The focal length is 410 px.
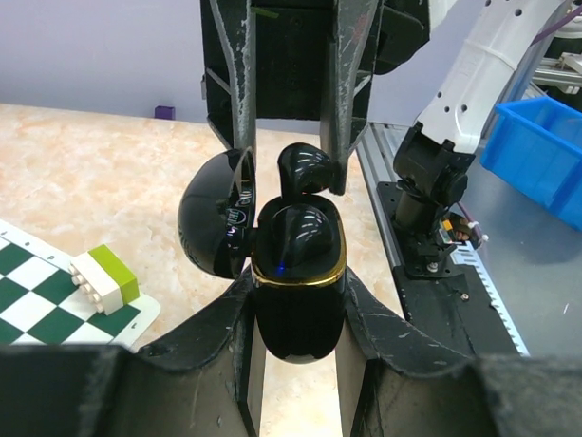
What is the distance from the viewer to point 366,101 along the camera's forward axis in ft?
0.63

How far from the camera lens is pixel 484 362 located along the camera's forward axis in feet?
0.11

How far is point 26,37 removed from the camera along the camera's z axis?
2.308 feet

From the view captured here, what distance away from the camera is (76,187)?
22.34 inches

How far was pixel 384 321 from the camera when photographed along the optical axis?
9.2 centimetres

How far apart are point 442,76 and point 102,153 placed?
62.0 centimetres

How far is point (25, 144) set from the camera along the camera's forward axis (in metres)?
0.62

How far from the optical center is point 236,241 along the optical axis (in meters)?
0.10

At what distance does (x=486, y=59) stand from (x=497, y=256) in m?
0.28

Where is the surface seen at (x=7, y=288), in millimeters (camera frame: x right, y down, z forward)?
(-296, 73, 429)

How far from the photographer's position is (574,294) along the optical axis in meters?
0.53

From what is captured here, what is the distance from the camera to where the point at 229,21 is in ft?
0.48

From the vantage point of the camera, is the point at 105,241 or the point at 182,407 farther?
the point at 105,241

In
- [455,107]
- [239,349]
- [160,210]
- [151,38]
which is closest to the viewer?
[239,349]

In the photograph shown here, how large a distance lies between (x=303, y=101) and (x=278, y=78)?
1.6 centimetres

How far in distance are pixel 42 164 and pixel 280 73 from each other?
53.8 centimetres

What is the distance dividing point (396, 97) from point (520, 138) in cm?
24.2

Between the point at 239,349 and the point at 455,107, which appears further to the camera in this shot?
the point at 455,107

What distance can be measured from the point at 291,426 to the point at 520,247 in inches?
16.96

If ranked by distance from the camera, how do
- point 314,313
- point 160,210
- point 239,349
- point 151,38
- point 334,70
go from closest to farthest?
point 239,349 < point 314,313 < point 334,70 < point 160,210 < point 151,38

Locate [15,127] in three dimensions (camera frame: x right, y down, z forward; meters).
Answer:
(-0.439, -0.144, 0.658)

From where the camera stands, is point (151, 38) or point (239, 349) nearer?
point (239, 349)

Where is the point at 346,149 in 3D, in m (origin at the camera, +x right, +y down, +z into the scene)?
(0.019, -0.023, 0.138)
